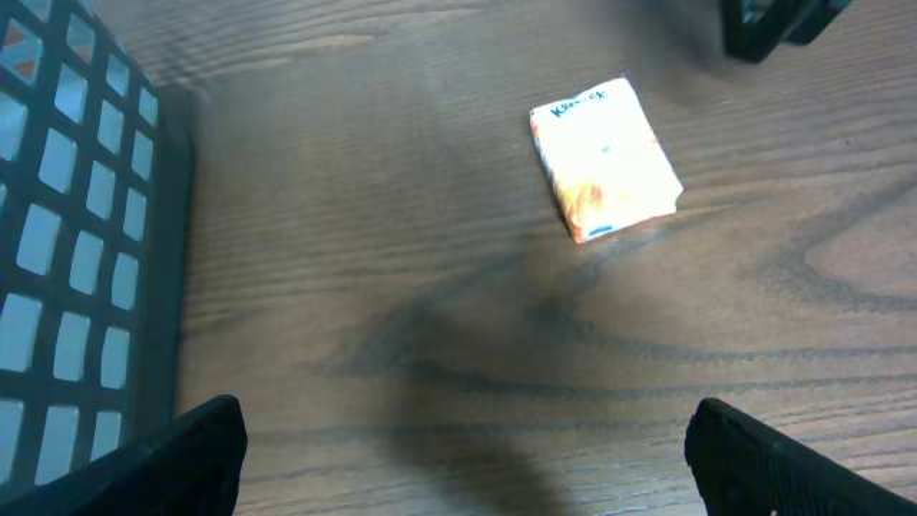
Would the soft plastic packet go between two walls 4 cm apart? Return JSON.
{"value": false}

